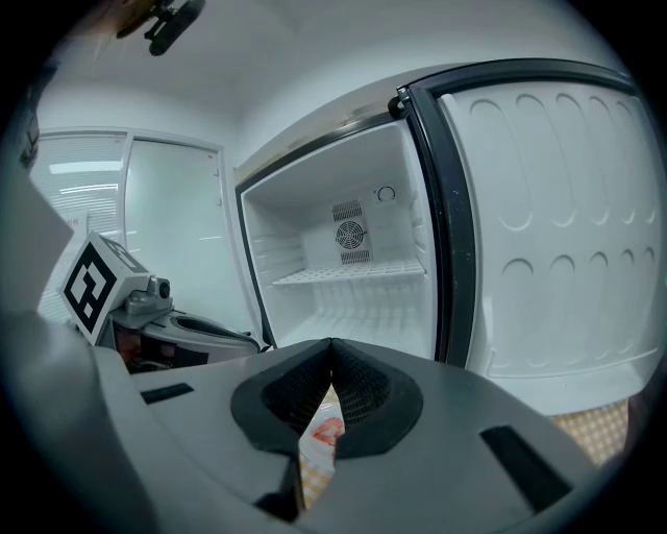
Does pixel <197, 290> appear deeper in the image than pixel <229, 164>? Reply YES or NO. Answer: NO
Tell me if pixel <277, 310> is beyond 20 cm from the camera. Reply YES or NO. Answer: YES
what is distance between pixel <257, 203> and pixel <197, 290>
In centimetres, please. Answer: Straight line: 123.2 cm.
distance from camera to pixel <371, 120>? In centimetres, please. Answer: About 19.0 cm.
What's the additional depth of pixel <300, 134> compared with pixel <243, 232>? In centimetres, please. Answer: Around 83.4 cm deeper.
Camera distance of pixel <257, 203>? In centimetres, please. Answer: Maybe 36.6 cm.
